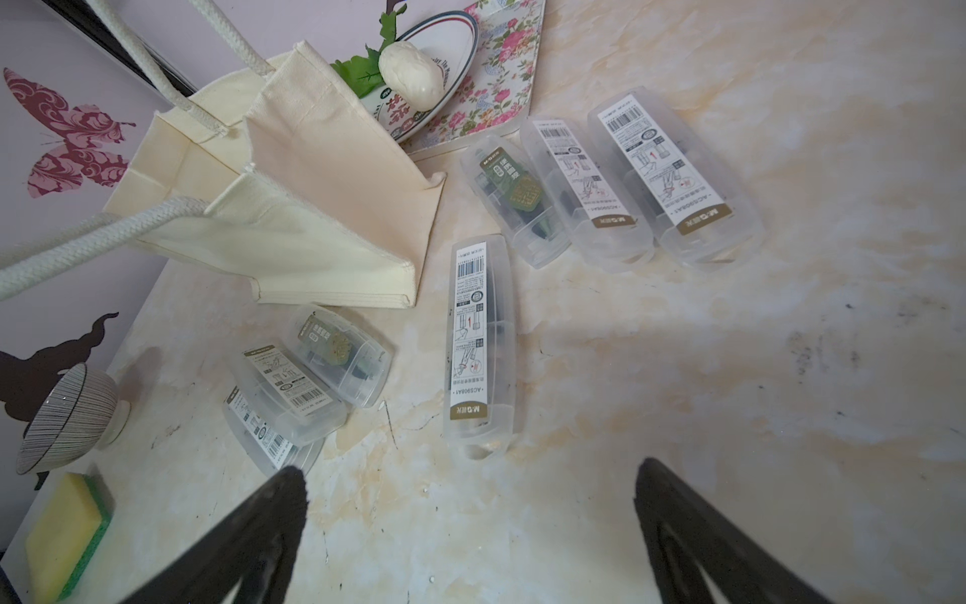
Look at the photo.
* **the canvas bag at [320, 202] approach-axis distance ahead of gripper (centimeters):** 15.0
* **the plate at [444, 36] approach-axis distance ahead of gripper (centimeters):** 41.6
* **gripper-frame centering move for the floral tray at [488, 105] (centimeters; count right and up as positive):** [1.4, 9.1]
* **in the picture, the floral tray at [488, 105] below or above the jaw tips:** above
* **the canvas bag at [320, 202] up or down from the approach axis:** up
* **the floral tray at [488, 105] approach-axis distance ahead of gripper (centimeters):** 30.9
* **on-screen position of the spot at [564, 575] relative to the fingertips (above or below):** below
